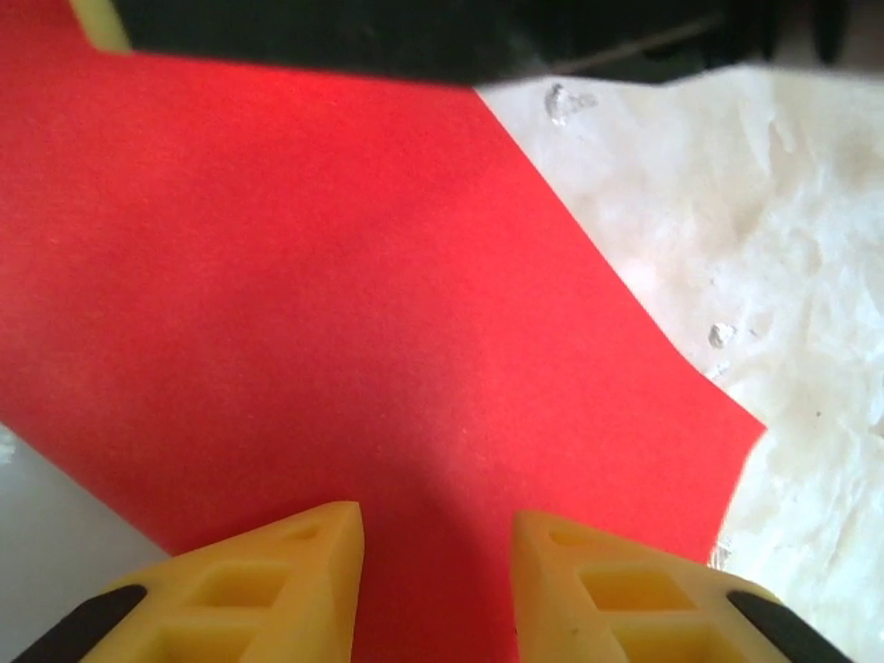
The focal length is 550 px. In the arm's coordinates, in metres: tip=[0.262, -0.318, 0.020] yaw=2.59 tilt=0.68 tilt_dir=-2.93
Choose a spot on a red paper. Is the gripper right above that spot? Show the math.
Red paper: at (293, 290)
Going straight down, the gripper lands at: (416, 520)
Gap right in the picture ≈ -0.023 m
Gap up in the picture ≈ 0.042 m
Picture right, in the arm's axes = (cos(yaw), sin(yaw)) = (cos(2.59), sin(2.59)) = (-0.852, 0.524)
Picture up, in the arm's axes = (-sin(yaw), cos(yaw)) = (-0.524, -0.852)
Move = gap right × picture right + gap up × picture up = -0.023 × (-0.852, 0.524) + 0.042 × (-0.524, -0.852) = (-0.002, -0.048) m
Target = tip + move = (0.262, -0.318) + (-0.002, -0.048) = (0.260, -0.366) m
Length of the move = √((-0.002)² + (-0.048)²) = 0.048 m
Lined up (within 0.02 m)? 0.048 ≥ 0.02, so no
